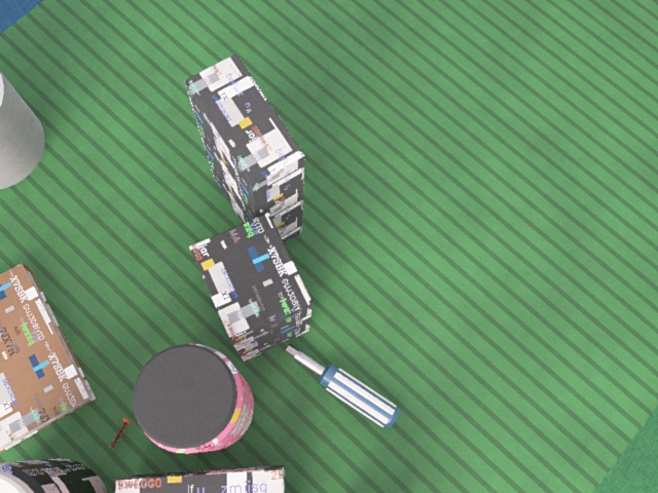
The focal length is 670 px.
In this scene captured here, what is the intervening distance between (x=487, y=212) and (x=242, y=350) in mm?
267

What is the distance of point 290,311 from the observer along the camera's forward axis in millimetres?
464

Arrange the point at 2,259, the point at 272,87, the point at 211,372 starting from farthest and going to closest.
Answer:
1. the point at 272,87
2. the point at 2,259
3. the point at 211,372

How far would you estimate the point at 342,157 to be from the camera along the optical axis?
0.636 meters

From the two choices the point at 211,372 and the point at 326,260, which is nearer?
the point at 211,372

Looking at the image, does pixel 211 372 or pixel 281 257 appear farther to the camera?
pixel 281 257

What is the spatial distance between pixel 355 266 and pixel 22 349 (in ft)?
0.950

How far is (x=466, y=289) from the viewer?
606 millimetres

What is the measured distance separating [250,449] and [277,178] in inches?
9.51

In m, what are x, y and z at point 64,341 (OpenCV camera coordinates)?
(-0.227, 0.081, 0.573)

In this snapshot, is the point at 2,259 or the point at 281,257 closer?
the point at 281,257

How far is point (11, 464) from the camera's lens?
1.405ft

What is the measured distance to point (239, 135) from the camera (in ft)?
1.463

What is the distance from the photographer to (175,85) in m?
0.648

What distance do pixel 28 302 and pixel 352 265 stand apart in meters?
0.279

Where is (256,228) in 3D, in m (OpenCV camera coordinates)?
(-0.052, -0.013, 0.479)

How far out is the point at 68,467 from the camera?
0.499 m

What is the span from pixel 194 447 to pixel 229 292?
0.349 feet

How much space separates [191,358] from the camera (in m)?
0.425

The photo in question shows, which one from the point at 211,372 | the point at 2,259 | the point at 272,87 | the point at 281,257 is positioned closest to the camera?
the point at 211,372

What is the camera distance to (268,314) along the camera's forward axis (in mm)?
462

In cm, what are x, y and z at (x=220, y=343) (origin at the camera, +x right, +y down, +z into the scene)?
(-9.4, 8.4, 58.1)

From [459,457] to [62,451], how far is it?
0.329 metres
